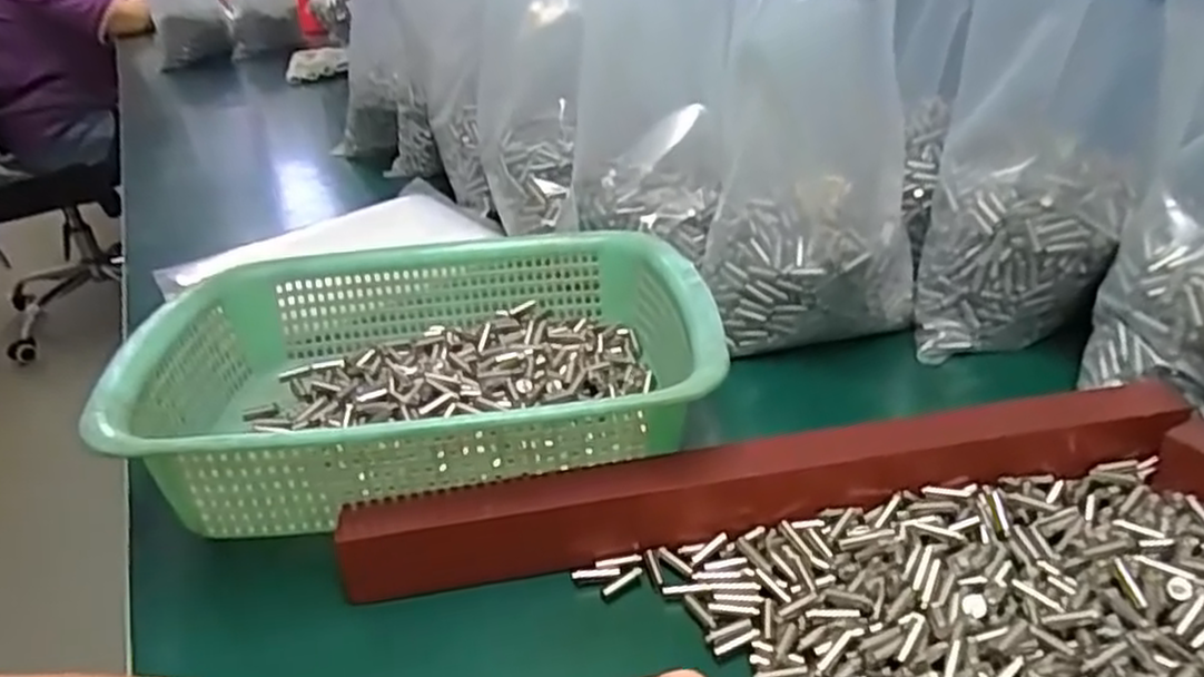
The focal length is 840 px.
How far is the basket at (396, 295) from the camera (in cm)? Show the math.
Opposite edges: (81, 416), (728, 356)
True size ≈ 36.4 cm
Apparent size = √((728 − 81)² + (416 − 356)²) = 650 px
Distance from the camera = focal length × true size ÷ apparent size = 840 × 36.4 ÷ 650 = 47.0 cm
